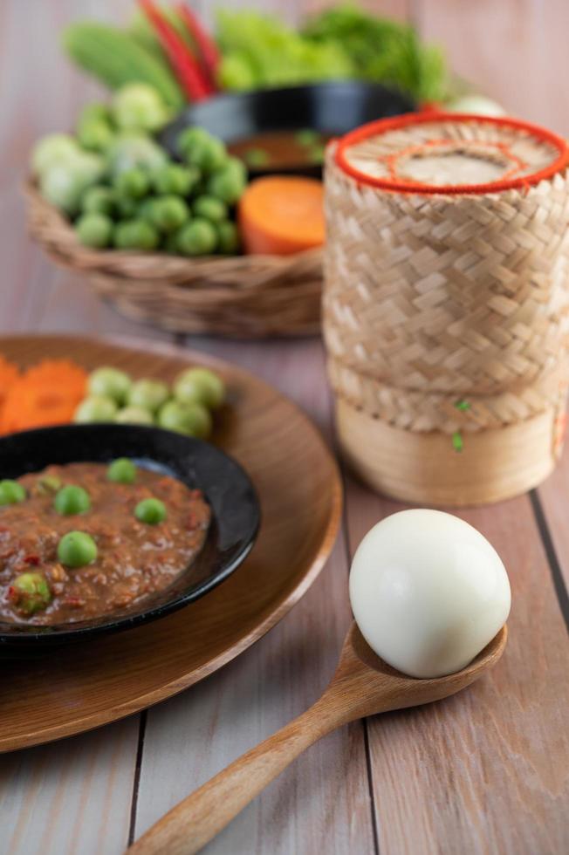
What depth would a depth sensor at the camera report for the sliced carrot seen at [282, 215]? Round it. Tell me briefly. Looks like 39 inches.
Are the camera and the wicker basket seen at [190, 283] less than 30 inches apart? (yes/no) No
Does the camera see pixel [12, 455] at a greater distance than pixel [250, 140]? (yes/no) No
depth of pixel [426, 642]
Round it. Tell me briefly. 28 inches or so.
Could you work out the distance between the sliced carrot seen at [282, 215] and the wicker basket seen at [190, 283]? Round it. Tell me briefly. roughly 3 inches
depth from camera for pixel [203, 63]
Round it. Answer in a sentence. I'd estimate 49 inches.
